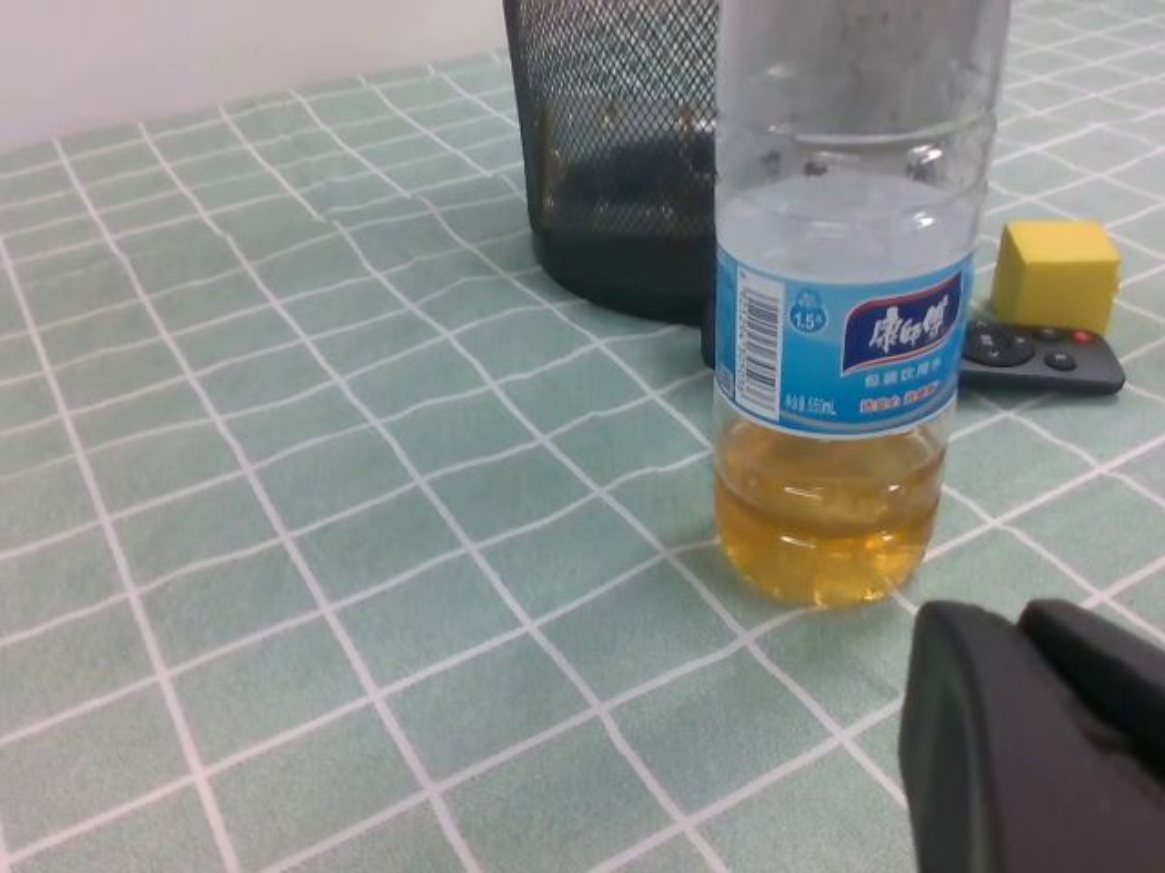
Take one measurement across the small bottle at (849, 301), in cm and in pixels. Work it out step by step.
True span ~ 6.0 cm
Endpoints: (717, 299), (966, 303)
Span in the image = sqrt((966 - 717)**2 + (303 - 299)**2) = 249 px
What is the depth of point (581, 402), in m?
0.414
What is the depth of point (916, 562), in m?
0.319
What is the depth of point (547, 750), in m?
0.285
